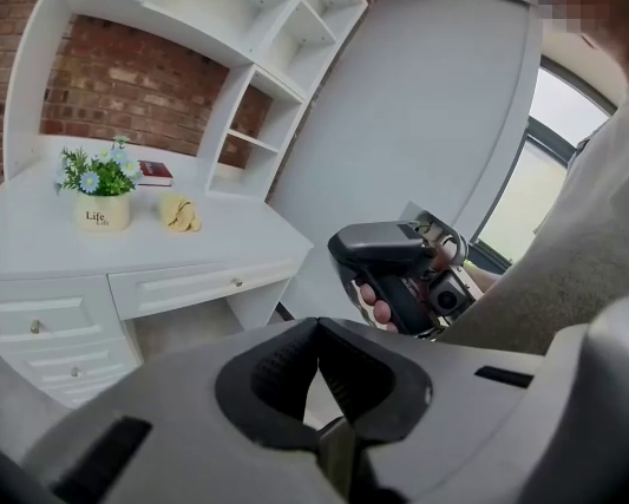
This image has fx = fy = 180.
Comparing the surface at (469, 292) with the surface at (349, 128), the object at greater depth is the surface at (349, 128).
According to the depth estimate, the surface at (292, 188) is 1172 millimetres from the camera.
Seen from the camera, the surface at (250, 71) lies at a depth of 408 millimetres.
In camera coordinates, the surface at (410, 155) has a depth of 728 millimetres.
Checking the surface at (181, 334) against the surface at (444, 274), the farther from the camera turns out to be the surface at (181, 334).
